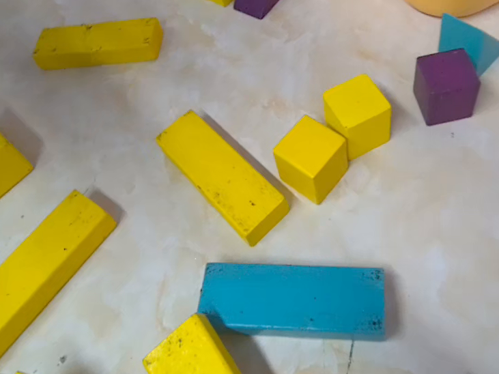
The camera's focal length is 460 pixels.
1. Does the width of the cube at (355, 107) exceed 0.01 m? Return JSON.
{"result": true}
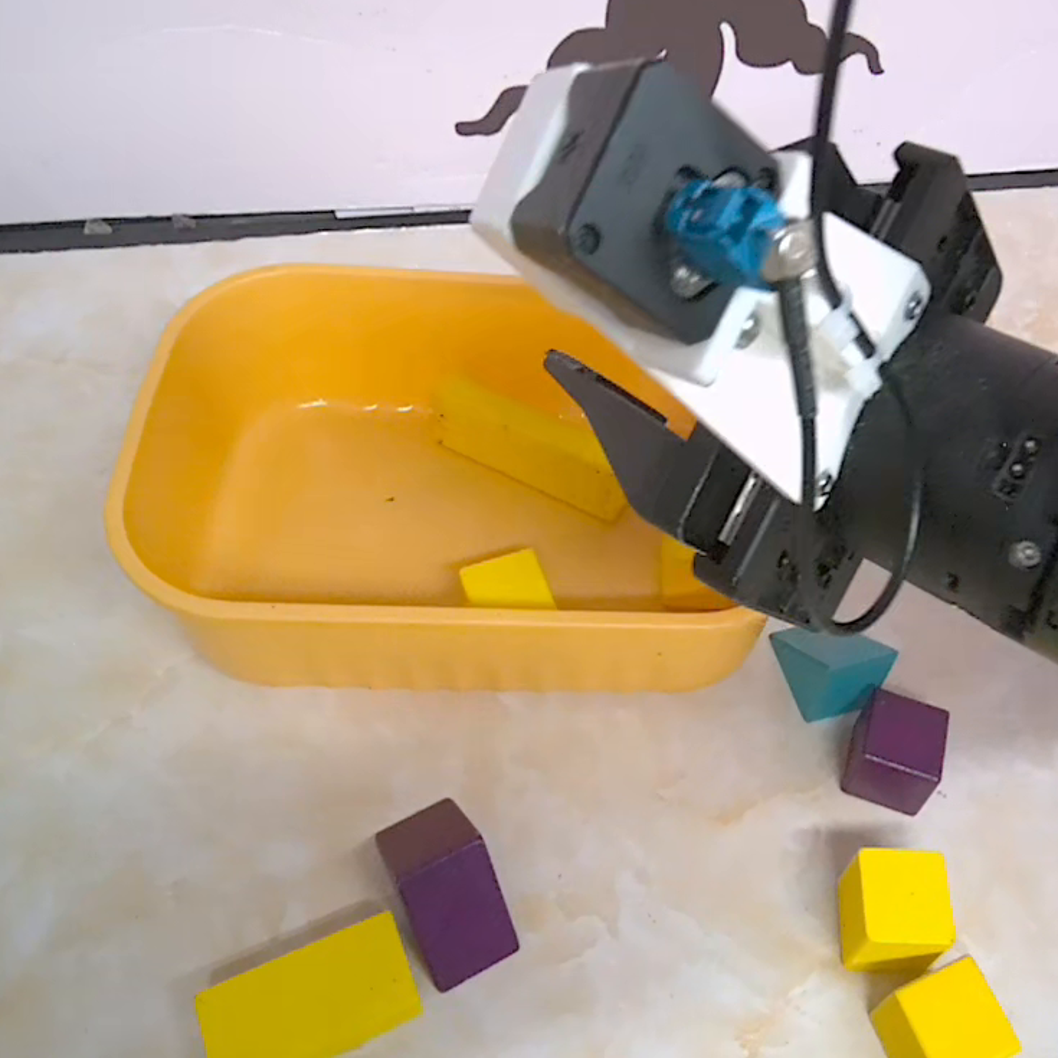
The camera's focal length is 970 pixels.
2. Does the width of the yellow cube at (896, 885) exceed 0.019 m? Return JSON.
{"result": true}
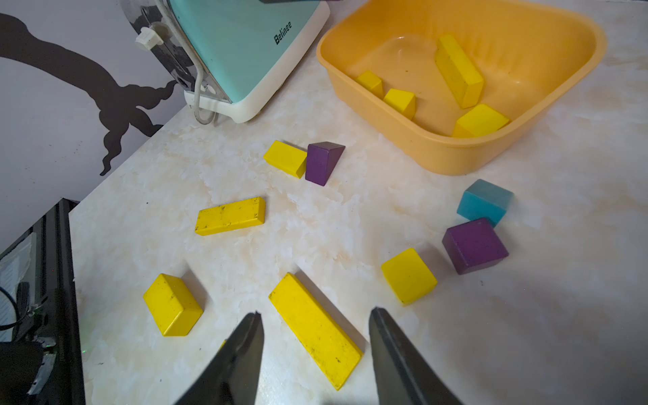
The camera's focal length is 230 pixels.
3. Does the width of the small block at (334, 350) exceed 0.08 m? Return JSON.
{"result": false}
